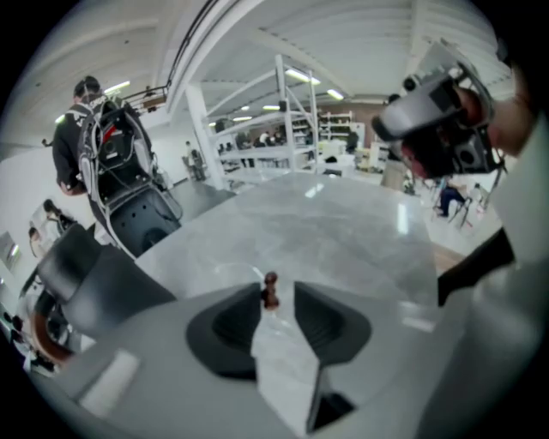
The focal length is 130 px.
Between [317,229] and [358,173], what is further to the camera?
[358,173]

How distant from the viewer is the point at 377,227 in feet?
0.890

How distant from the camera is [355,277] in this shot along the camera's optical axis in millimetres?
193

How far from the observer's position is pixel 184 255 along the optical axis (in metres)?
0.292

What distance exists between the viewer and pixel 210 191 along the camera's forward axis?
2.999m

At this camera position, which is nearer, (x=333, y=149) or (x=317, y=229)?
(x=317, y=229)

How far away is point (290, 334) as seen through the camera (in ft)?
0.474

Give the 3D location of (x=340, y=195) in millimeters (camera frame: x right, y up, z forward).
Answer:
(225, 85, 414)

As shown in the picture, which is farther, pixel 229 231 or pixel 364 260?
pixel 229 231

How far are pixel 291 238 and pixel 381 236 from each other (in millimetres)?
213

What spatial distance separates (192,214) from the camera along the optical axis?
2.216 meters

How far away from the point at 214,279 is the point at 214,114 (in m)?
2.666

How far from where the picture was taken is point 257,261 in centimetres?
25.6

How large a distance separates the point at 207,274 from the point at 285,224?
0.221 meters

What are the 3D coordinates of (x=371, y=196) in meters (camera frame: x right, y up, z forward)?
(0.330, 0.082, 0.385)

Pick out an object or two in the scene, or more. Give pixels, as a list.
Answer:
- spoon (270, 289)

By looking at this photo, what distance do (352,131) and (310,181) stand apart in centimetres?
594.5

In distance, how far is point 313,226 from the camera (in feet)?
1.027
